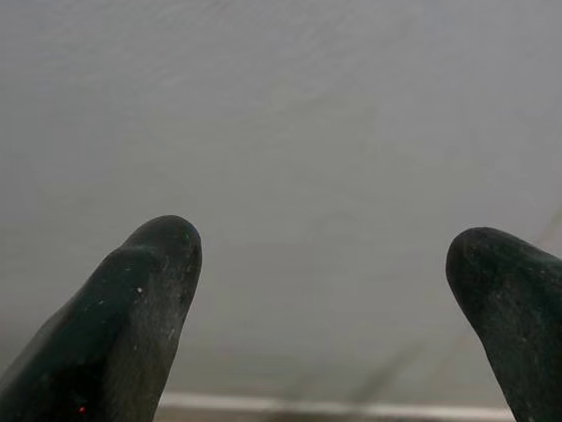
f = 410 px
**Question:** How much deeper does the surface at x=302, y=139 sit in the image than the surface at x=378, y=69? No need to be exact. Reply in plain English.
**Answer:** Along the optical axis, the surface at x=302, y=139 is offset behind the surface at x=378, y=69 by 0.04 metres.

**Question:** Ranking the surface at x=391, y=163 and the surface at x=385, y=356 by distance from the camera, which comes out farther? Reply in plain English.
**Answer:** Between the surface at x=391, y=163 and the surface at x=385, y=356, the object deeper in the scene is the surface at x=385, y=356.

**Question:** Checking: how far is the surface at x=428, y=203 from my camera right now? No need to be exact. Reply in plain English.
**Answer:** From where the picture was taken, the surface at x=428, y=203 is about 0.33 metres away.

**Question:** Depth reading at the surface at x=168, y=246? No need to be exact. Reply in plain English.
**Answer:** By my estimate, the surface at x=168, y=246 is 0.09 metres from the camera.

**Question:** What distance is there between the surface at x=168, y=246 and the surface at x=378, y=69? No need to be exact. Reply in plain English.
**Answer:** The distance from the surface at x=168, y=246 to the surface at x=378, y=69 is 0.21 metres.

